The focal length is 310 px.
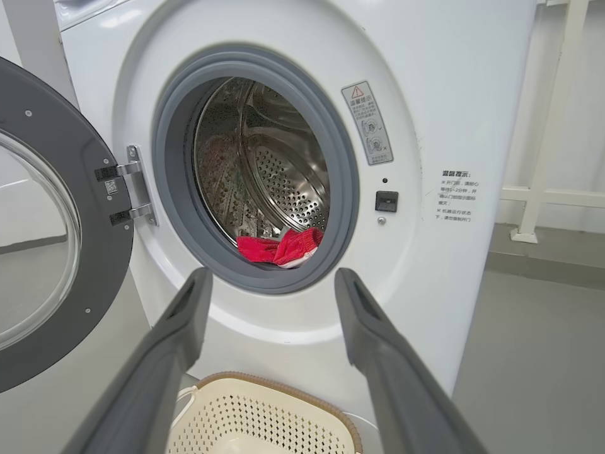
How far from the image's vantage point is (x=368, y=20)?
0.279 metres

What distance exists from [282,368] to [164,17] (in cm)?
52.9

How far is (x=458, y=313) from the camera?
1.098 feet

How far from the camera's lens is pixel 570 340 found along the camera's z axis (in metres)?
0.792

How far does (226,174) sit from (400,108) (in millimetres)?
574

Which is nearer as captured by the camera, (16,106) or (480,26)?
(480,26)

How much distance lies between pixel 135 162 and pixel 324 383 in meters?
0.472

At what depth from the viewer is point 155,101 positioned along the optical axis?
17.23 inches

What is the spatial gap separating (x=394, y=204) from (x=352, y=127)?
9.2 centimetres

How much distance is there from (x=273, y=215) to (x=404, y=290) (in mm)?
566

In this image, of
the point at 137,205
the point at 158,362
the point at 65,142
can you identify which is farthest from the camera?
the point at 137,205

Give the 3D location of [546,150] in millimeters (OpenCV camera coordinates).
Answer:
(757, -237, 1054)

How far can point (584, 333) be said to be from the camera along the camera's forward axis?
0.817 m

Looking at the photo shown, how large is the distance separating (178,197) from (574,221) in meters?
1.358

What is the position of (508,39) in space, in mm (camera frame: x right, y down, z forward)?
(149, -136, 246)

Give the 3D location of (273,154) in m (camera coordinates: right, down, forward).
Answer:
(-0.079, -0.187, 0.816)

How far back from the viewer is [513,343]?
0.790 metres

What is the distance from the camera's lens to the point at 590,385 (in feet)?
2.192

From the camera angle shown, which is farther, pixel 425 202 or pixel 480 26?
pixel 425 202

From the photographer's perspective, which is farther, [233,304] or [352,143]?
[233,304]

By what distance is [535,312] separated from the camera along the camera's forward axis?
90.0 cm

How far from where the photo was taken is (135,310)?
95.2 cm

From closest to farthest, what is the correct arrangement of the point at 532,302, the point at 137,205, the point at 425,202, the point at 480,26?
the point at 480,26
the point at 425,202
the point at 137,205
the point at 532,302
